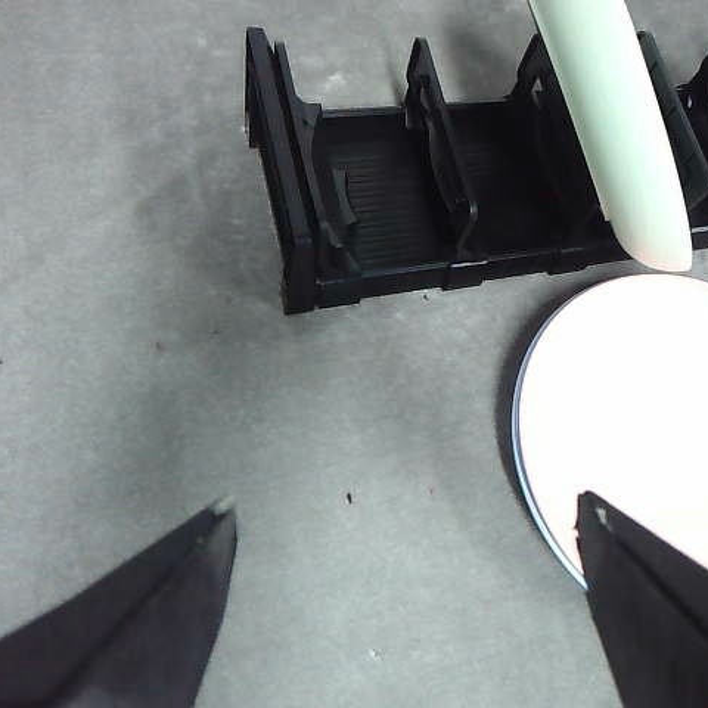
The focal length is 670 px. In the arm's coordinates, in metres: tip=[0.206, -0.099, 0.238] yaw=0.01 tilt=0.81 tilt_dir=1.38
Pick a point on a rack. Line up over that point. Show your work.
Rack: pixel (424, 192)
Spot straight below the gripper: (317, 604)
Offset right in the image ~ 0.050 m
Offset up in the image ~ 0.231 m
Image right, in the arm's axes = (cos(yaw), sin(yaw)) = (cos(0.01), sin(0.01)) = (1.000, 0.010)
Image up, in the arm's axes = (-sin(yaw), cos(yaw)) = (-0.010, 1.000)
Move = offset right * image right + offset up * image up = 0.050 * (1.000, 0.010) + 0.231 * (-0.010, 1.000) = (0.048, 0.232) m
New position = tip + move = (0.206, -0.099) + (0.048, 0.232) = (0.254, 0.133) m
Length of the move = sqrt(0.048**2 + 0.232**2) = 0.237 m
Lined up already (within 0.02 m)? 0.237 >= 0.02, so no
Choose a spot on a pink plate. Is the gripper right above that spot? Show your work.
Pink plate: pixel (667, 398)
Spot straight below the gripper: (317, 604)
Offset right in the image ~ 0.198 m
Offset up in the image ~ 0.115 m
Image right, in the arm's axes = (cos(yaw), sin(yaw)) = (cos(0.01), sin(0.01)) = (1.000, 0.010)
Image up, in the arm's axes = (-sin(yaw), cos(yaw)) = (-0.010, 1.000)
Move = offset right * image right + offset up * image up = 0.198 * (1.000, 0.010) + 0.115 * (-0.010, 1.000) = (0.197, 0.117) m
New position = tip + move = (0.206, -0.099) + (0.197, 0.117) = (0.403, 0.018) m
Length of the move = sqrt(0.197**2 + 0.117**2) = 0.229 m
Lined up (within 0.02 m)? 0.229 >= 0.02, so no
